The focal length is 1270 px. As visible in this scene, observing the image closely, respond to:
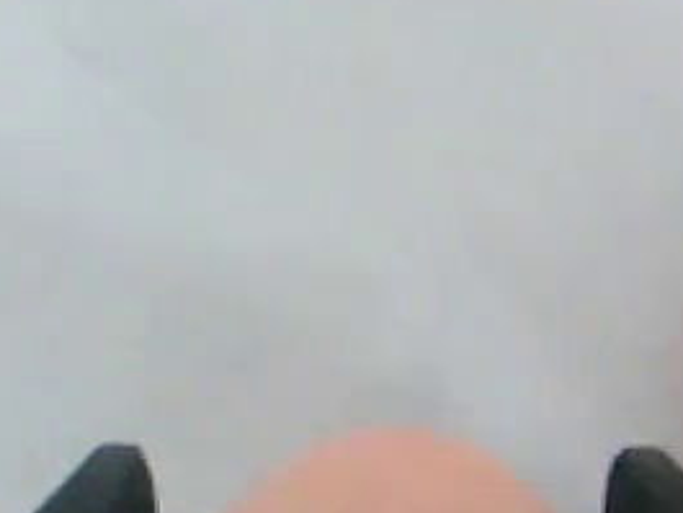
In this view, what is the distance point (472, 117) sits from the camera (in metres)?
0.209

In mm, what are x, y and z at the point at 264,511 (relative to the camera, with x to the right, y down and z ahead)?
(-6, 20, 103)

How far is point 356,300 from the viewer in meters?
0.211

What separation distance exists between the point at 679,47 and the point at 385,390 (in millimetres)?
75

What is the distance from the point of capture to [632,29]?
0.208 metres

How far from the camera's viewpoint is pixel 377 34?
207 millimetres

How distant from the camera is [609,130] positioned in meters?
0.209

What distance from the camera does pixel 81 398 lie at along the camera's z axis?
21.2 centimetres

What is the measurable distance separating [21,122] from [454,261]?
0.244 feet

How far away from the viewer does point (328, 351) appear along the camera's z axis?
212mm

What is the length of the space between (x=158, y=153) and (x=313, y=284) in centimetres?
3.3

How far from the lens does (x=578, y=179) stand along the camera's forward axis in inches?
8.26

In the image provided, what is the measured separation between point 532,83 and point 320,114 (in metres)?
0.035

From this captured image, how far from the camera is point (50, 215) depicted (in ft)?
0.688

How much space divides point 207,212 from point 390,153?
0.032 m

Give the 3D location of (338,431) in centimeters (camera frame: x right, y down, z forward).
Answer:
(0.0, 2.9, 21.2)

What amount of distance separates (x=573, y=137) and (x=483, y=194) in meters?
0.018

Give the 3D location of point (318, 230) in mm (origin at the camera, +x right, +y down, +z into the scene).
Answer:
(-4, -4, 210)
